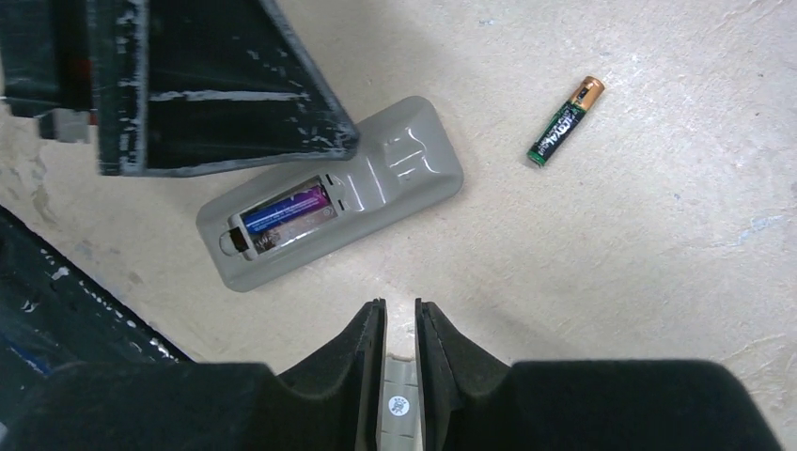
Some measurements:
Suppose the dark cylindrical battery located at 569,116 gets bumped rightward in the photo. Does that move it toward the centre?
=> no
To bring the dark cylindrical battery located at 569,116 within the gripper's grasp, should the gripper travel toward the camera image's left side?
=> no
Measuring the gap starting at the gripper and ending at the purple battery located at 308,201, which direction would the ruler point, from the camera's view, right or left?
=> left
